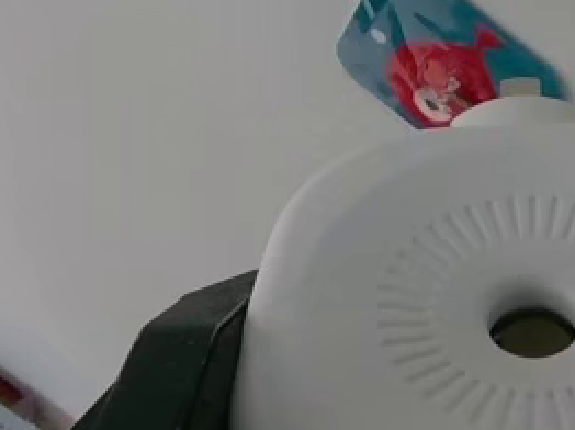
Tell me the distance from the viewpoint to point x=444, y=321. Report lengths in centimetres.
7.6 cm
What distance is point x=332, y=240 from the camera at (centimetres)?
8.2 cm
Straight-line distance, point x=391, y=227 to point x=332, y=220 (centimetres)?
0.6 cm
